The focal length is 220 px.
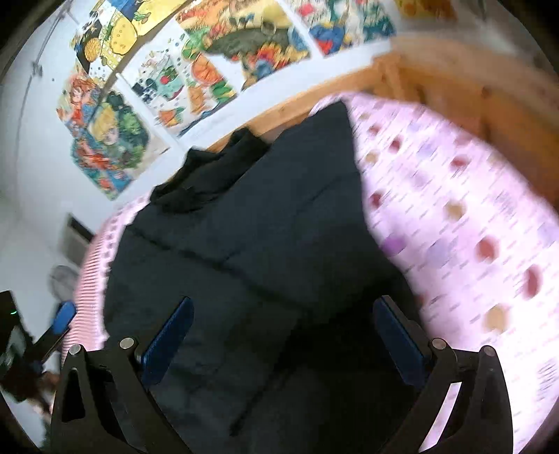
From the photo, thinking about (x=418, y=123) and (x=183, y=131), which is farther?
(x=183, y=131)

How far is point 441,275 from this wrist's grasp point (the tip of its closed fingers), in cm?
12.2

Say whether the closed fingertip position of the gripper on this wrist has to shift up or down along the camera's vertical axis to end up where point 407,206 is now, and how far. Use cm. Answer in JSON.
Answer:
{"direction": "up", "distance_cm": 6.4}

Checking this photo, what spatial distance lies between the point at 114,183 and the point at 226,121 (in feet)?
1.899

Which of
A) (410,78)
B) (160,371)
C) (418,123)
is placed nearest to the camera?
(160,371)

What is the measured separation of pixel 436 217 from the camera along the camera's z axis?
0.496 feet

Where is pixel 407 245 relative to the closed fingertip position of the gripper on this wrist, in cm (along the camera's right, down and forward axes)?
(10.9, -2.8, 3.5)

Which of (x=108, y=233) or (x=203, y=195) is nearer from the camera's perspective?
(x=203, y=195)

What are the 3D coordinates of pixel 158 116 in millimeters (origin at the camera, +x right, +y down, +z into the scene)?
(-389, -383, 528)

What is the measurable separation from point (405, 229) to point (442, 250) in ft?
0.139

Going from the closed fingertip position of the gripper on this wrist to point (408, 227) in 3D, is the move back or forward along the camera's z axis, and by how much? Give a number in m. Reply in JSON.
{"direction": "forward", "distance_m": 0.041}

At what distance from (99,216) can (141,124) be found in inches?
24.93

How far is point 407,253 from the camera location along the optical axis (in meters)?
0.161

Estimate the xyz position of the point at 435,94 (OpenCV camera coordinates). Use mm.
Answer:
(378, -347, 336)

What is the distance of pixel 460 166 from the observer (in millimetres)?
152

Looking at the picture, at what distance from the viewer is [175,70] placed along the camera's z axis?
16.79 inches

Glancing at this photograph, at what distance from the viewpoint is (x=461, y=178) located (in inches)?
5.76

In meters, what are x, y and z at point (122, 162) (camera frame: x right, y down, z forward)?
(-0.615, -0.287, 0.633)

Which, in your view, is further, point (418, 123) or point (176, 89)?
point (176, 89)

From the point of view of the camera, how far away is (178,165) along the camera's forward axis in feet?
2.205

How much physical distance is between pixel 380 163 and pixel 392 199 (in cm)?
5.3

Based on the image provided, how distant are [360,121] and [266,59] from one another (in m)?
0.374

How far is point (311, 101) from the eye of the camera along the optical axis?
0.478m

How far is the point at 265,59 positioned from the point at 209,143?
1.041ft

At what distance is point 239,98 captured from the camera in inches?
20.36

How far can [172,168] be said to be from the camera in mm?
679

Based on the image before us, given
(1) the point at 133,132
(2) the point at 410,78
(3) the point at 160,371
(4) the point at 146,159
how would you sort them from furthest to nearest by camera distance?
(4) the point at 146,159, (1) the point at 133,132, (2) the point at 410,78, (3) the point at 160,371
